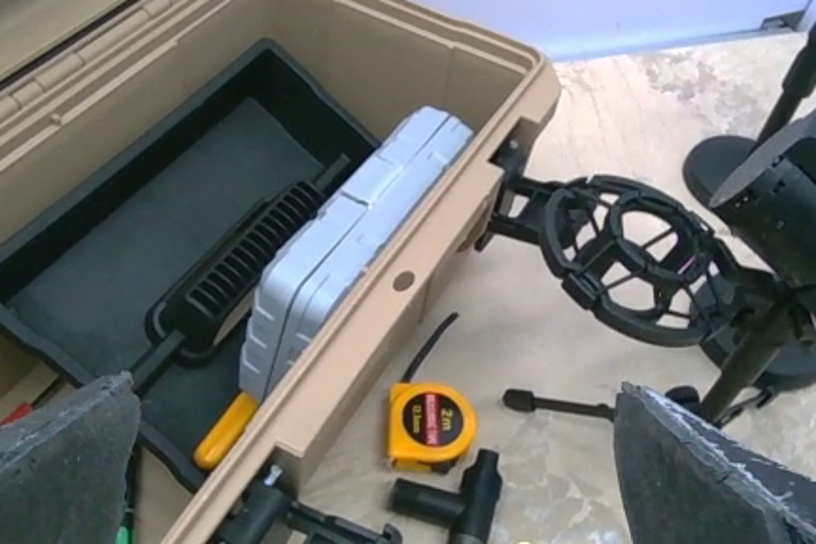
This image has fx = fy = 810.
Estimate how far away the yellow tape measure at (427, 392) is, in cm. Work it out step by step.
Physical span ≈ 4.4 cm
Opposite edges: (390, 392), (458, 392)
Apparent span = 458 - 390 = 68 px
Depth = focal length · physical span / apparent span = 810 · 4.4 / 68 = 52.4 cm
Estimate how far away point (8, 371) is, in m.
0.493
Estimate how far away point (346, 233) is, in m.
0.436
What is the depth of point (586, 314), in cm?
62.1
